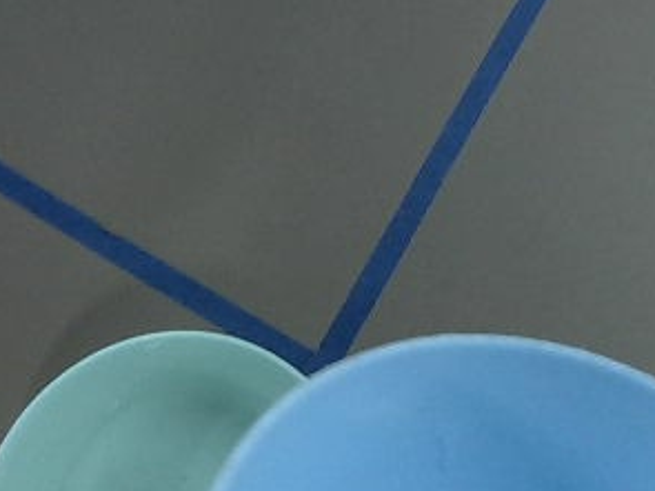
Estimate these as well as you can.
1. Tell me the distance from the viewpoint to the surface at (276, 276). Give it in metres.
0.402 metres
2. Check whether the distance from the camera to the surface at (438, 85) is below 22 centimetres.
No
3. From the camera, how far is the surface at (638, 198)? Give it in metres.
0.398 metres
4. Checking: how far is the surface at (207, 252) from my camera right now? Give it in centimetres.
40.7 centimetres
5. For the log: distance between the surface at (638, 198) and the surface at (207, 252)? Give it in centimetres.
17.1 centimetres
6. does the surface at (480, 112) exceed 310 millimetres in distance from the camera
Yes
